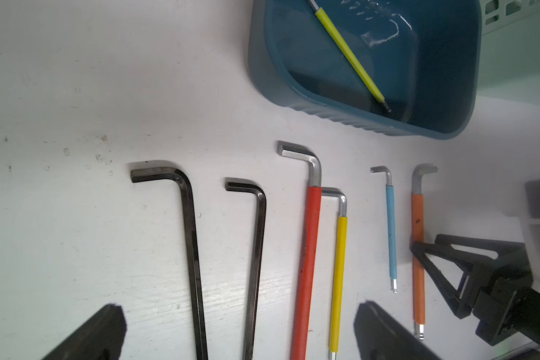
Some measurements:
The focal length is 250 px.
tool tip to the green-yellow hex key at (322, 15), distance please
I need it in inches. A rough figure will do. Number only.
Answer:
11
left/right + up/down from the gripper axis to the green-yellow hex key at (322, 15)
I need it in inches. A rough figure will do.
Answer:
3 right / 4 up
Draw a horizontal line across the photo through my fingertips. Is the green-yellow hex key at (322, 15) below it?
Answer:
no
